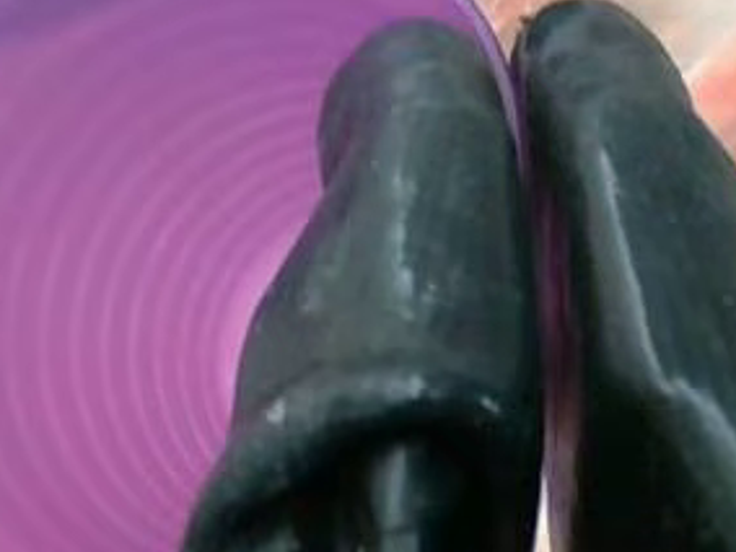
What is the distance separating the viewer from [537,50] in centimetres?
8.6

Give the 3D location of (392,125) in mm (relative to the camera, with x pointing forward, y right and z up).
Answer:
(71, 2, 10)

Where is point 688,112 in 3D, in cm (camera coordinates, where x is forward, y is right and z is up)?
(7.4, 2.3, 1.2)

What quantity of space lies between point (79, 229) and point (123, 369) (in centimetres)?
1.7

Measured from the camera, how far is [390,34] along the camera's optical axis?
8.6cm

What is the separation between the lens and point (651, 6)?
20.59 inches

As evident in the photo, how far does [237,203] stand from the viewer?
13.4 cm

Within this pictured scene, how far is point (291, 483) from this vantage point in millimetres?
71

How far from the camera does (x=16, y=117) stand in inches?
4.67

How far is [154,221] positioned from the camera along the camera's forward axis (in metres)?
0.132

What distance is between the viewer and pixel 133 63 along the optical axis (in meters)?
0.122

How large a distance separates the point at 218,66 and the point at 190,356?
0.036 meters
